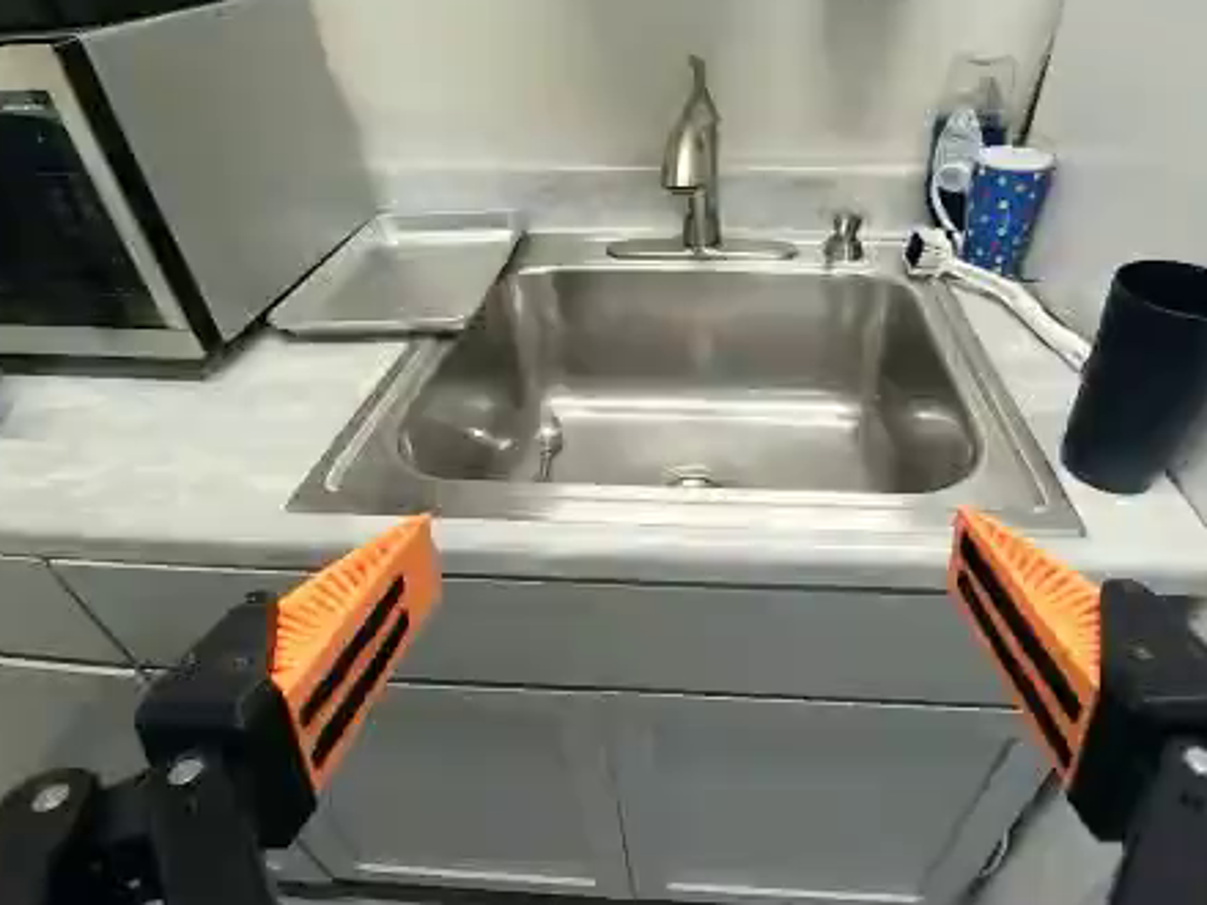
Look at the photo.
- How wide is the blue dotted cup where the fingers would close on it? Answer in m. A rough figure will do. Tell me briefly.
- Best guess: 0.08 m.
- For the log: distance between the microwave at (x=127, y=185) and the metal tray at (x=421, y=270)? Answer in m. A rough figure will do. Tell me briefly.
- roughly 0.34 m
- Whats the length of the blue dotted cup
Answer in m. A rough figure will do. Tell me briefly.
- 0.14 m end to end.
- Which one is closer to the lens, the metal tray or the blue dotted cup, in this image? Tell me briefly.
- It's the blue dotted cup.
